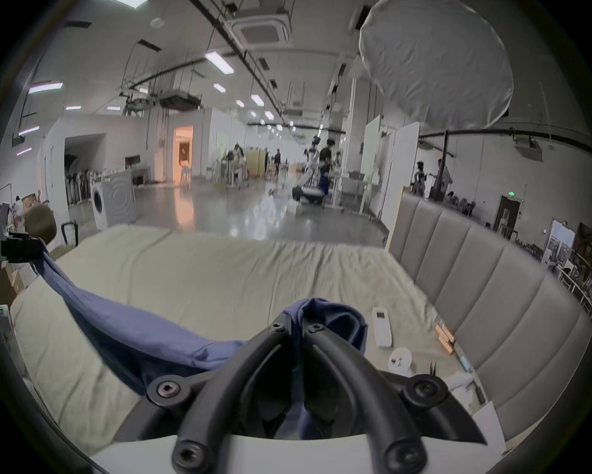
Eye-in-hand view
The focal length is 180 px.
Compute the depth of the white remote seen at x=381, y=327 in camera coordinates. 46 centimetres
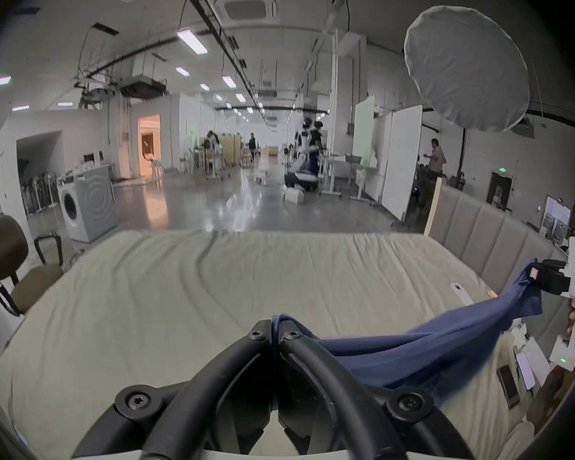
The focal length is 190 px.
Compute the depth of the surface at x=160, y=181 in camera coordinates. 471 centimetres
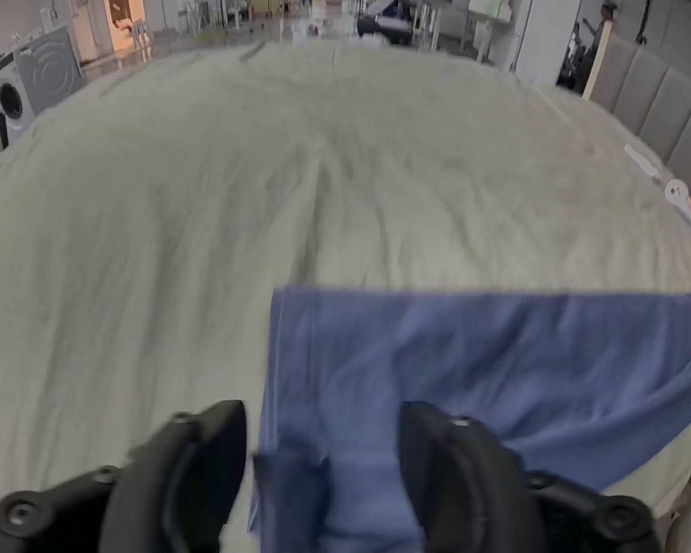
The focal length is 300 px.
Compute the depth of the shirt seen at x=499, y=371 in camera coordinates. 15 centimetres
